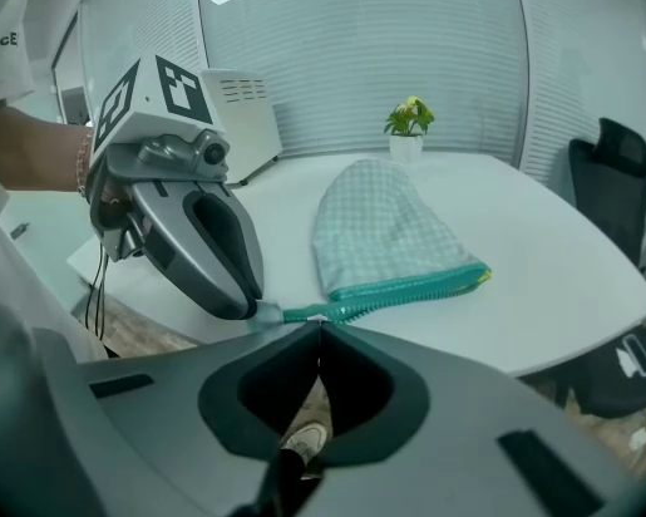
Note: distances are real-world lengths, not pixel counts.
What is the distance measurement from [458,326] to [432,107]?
2.001 ft

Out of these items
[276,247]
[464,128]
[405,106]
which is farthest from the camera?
[464,128]

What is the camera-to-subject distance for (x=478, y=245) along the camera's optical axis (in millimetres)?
177

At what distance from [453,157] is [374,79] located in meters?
0.316

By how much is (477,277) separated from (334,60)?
2.069 ft

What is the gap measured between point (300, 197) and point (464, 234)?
10.14 inches

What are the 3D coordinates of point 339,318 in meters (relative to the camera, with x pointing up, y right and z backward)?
(-0.044, 0.012, -0.140)

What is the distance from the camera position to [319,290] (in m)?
0.174

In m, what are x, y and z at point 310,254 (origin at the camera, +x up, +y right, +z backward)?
(0.005, -0.014, -0.211)

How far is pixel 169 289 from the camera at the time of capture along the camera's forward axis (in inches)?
7.42

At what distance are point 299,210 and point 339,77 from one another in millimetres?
466

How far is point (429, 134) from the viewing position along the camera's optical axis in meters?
0.465

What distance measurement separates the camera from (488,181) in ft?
0.959

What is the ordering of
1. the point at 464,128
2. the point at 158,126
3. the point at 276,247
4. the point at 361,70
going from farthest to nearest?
1. the point at 464,128
2. the point at 361,70
3. the point at 276,247
4. the point at 158,126

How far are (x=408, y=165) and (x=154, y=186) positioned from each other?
0.467 meters

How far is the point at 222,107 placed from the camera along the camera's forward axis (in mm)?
282

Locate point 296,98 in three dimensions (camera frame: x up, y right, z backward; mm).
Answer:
(490, -81, -461)

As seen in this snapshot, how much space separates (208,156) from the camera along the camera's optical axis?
11.7 cm

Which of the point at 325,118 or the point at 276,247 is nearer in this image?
the point at 276,247

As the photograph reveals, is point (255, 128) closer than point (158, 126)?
No

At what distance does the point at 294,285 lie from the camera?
18.1cm

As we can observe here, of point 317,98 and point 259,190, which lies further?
point 317,98

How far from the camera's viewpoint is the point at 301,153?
57.9cm
